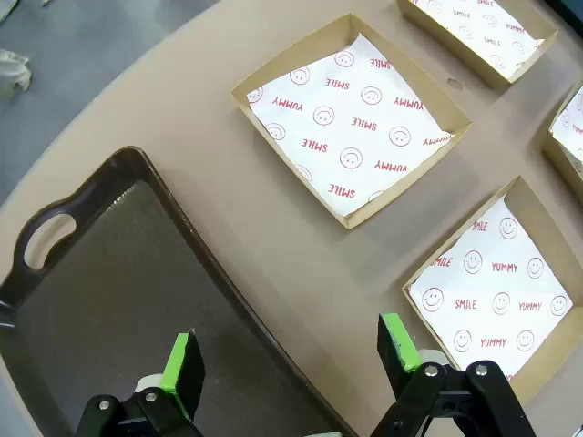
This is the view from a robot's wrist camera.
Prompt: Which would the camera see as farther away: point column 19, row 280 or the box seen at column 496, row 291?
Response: point column 19, row 280

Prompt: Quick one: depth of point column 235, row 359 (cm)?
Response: 23.3 cm

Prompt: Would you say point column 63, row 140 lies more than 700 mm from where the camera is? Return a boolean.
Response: false

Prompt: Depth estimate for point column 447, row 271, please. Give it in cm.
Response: 23.0 cm

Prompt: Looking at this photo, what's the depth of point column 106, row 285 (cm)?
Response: 25.5 cm

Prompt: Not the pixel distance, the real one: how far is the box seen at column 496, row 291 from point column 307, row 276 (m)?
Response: 0.153 m

